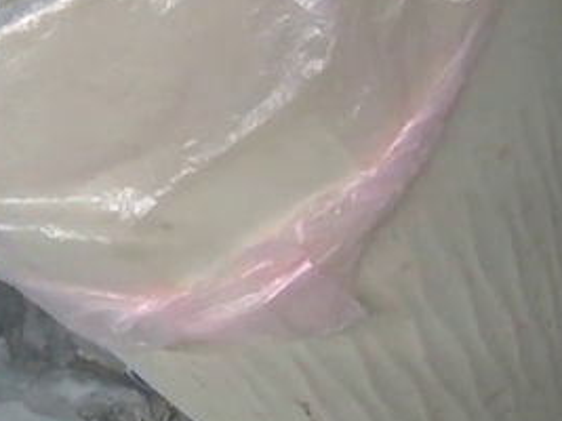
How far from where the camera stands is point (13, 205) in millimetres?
211

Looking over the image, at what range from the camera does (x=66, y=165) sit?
19.8 centimetres

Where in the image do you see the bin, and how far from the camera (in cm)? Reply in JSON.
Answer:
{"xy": [445, 270], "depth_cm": 25.6}

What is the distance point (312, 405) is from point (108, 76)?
0.502 feet

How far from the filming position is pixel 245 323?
0.23 meters

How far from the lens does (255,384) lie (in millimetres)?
277

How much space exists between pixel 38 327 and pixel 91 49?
488 mm

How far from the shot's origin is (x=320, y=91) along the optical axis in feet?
0.62

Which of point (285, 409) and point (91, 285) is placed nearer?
point (91, 285)

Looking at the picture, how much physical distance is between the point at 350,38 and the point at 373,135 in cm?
3.3

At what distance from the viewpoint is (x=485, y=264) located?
0.871 ft

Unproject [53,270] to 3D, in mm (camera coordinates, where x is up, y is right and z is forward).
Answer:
(-17, -64, 231)

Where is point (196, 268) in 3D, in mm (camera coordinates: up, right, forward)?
(-16, -24, 230)

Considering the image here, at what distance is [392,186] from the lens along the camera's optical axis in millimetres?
219

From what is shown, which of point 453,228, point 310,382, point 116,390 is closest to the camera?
point 453,228

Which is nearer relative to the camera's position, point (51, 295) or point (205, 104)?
point (205, 104)

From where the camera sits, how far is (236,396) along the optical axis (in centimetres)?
29.0

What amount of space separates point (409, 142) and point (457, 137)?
0.02 metres
